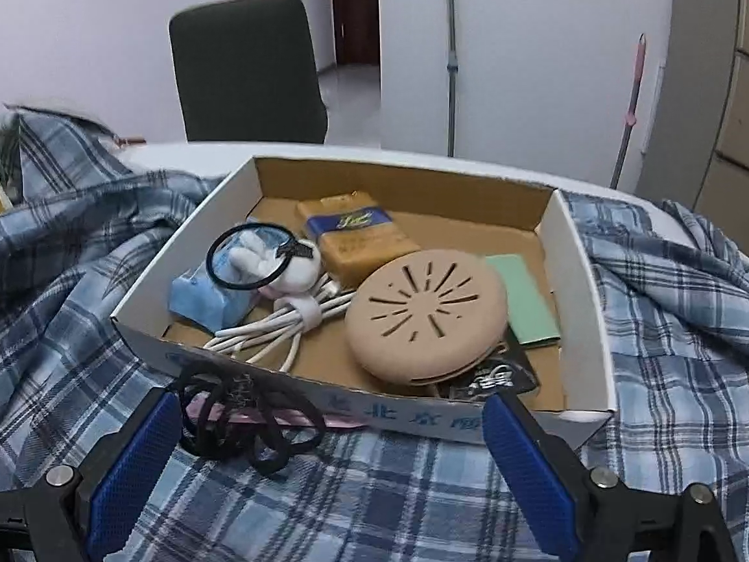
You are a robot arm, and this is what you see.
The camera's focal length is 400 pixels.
(1) Splitting the picture with one vertical line so the tan round pouch seen at column 425, row 316 and the blue packet seen at column 200, row 298 land on different sides, which side gets the blue packet seen at column 200, row 298: left or right?
Solution: left
(2) Sweeping your gaze down the frame from its upper edge, which would you notice first, the blue packet seen at column 200, row 298 or the dark chair seen at column 246, row 68?
Solution: the dark chair
(3) In a nearest-first ordering of the orange pack seen at column 360, row 232 and the mop seen at column 451, row 17 by distance from the camera, would placing the mop seen at column 451, row 17 second be correct or wrong?
Solution: correct
(4) In standard pixel coordinates, does the blue packet seen at column 200, row 298 have a larger x-coordinate than the orange pack seen at column 360, row 232?
Solution: no
(5) Someone meant to say 'the right one' of the tan round pouch seen at column 425, row 316 and the dark chair seen at column 246, row 68, as the camera sees them, but said 'the left one' by mistake. Which did they intend, the dark chair seen at column 246, row 68 or the tan round pouch seen at column 425, row 316?
Solution: the tan round pouch
(6) Assuming the lens faces north, is the dark chair seen at column 246, row 68 west or east of the orange pack seen at column 360, row 232?
Solution: west
